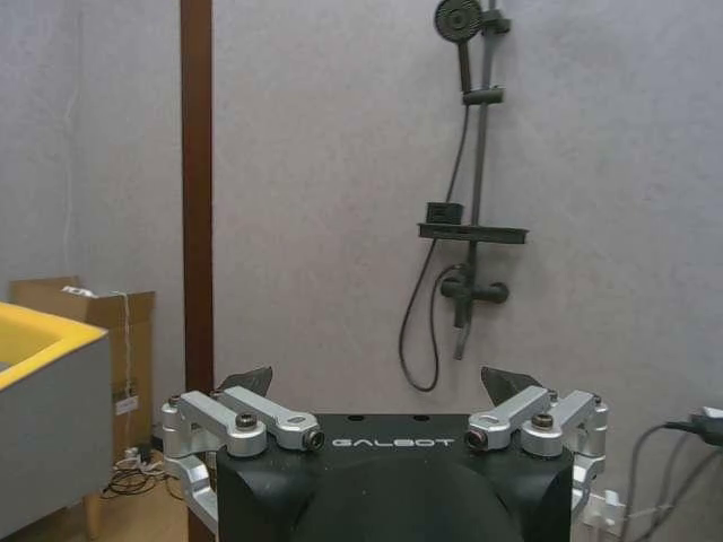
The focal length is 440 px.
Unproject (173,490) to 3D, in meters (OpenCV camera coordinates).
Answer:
(-0.741, 0.870, 1.768)

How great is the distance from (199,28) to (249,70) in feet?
4.037

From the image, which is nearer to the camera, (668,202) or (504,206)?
(668,202)

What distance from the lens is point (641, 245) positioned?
1084 millimetres

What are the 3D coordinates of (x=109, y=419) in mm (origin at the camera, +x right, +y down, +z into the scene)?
(-821, 479, 1451)

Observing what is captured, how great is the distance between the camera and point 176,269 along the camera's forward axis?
71.31 inches

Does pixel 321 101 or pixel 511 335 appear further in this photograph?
pixel 321 101

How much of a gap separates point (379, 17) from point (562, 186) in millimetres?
760

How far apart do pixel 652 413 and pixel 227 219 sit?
1509mm

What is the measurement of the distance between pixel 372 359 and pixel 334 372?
0.159m

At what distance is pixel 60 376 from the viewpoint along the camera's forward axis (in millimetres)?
1292

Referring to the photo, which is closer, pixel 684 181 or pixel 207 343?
pixel 207 343

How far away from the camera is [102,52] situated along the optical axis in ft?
6.474

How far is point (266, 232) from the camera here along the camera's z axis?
1.644 m

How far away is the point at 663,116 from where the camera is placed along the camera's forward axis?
1.039 metres

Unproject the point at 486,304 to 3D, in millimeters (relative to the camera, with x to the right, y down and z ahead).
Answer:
(373, 85, 1278)

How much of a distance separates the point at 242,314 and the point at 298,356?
302 millimetres

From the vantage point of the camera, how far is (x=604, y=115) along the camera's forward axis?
3.593 feet

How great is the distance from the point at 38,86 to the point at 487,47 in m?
1.809

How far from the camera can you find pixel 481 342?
4.242 feet

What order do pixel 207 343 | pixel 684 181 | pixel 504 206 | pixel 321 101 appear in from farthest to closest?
pixel 321 101, pixel 504 206, pixel 684 181, pixel 207 343

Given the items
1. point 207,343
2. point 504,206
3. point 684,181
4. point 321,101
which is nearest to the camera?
point 207,343

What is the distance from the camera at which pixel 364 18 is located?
54.24 inches
